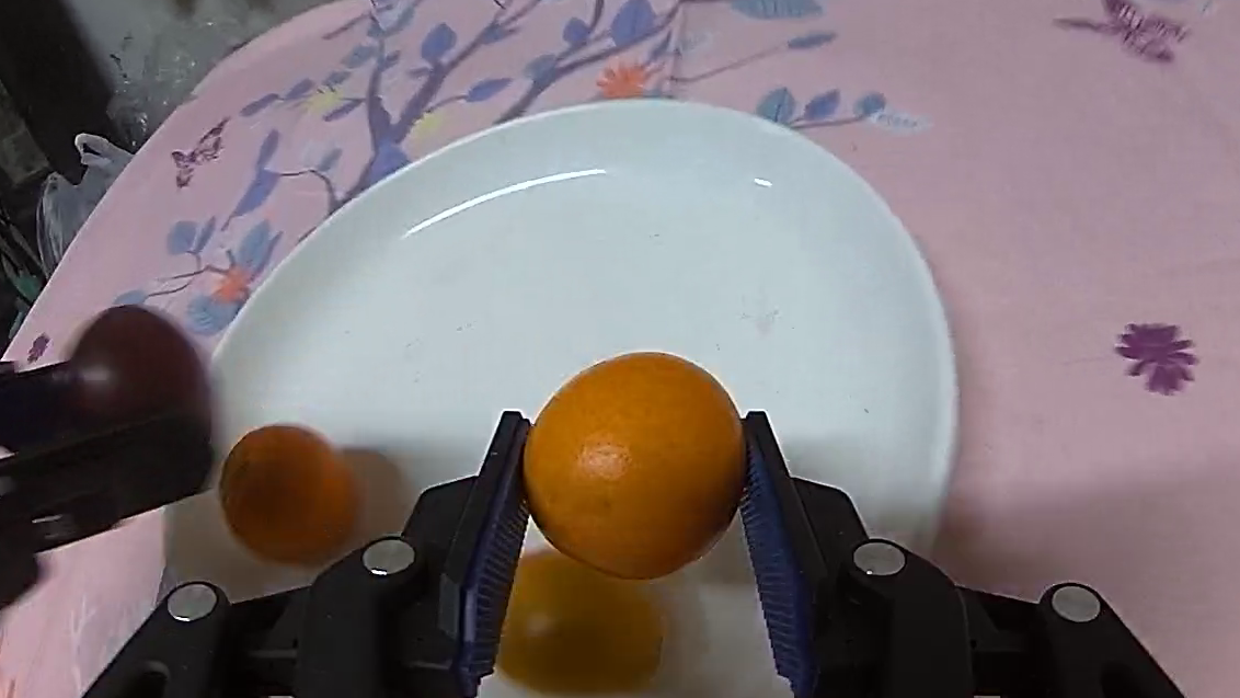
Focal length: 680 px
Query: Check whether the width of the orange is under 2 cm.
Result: no
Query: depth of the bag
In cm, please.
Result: roughly 91.5 cm
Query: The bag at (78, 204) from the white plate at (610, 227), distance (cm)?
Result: roughly 121.3 cm
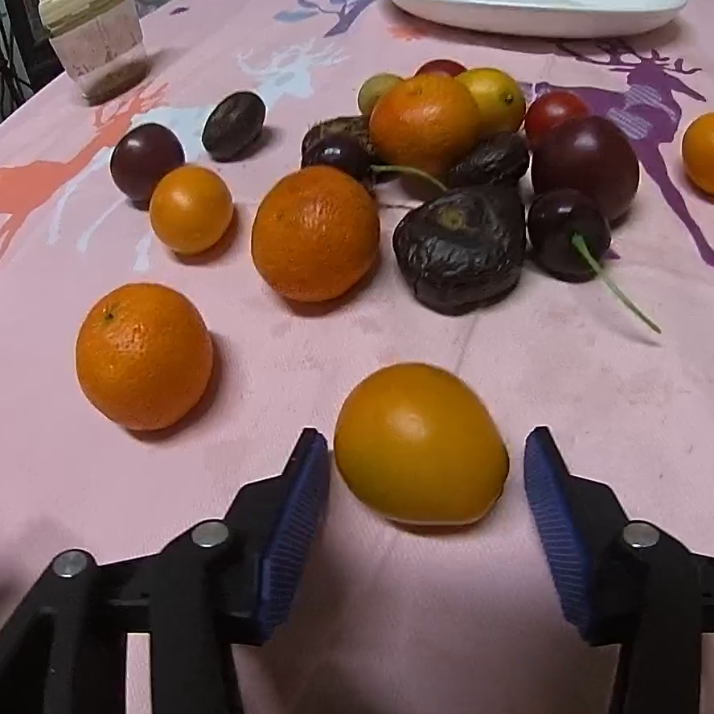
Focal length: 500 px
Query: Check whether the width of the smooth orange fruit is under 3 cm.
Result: no
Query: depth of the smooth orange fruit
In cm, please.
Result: roughly 9.9 cm
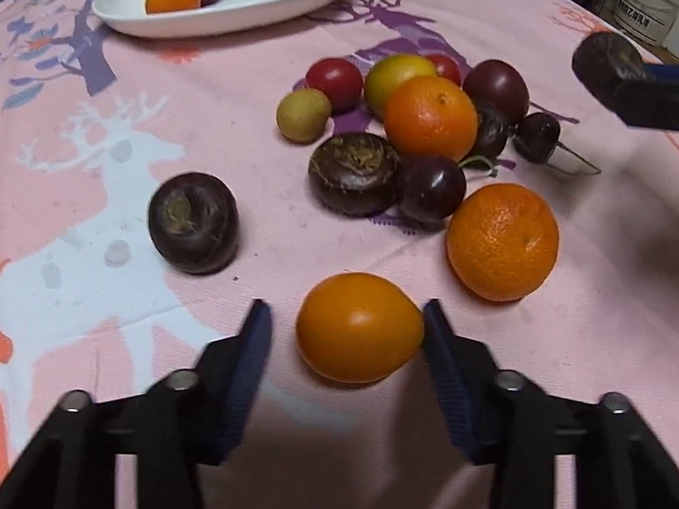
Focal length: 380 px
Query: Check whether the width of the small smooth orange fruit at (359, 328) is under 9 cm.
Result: yes
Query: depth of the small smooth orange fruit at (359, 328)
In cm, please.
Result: roughly 10.0 cm
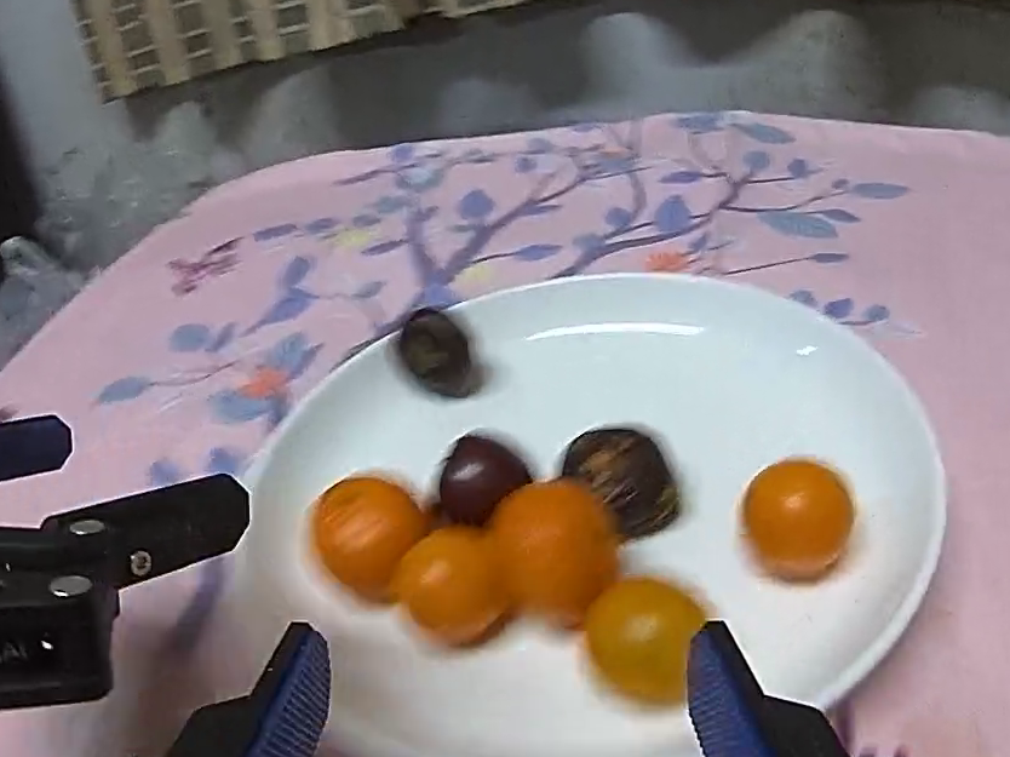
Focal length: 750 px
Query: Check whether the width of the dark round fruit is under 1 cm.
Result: no
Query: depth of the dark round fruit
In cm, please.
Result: roughly 32.7 cm
